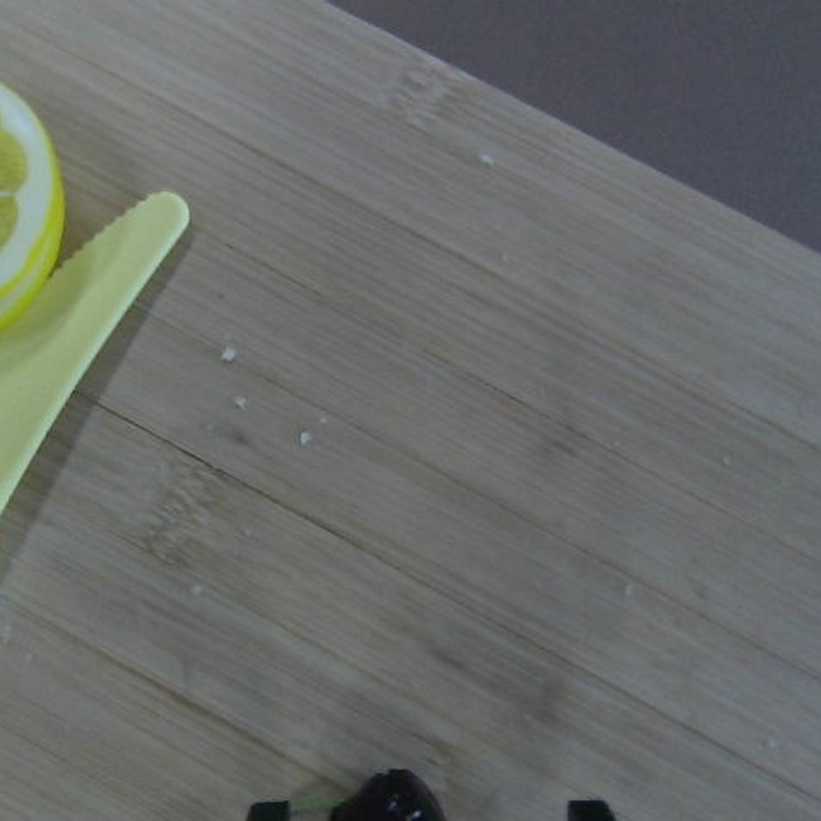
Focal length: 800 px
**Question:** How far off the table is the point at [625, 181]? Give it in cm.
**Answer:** 0.0 centimetres

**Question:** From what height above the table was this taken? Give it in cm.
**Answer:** 18.2 centimetres

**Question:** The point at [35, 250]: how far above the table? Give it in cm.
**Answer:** 1.5 centimetres

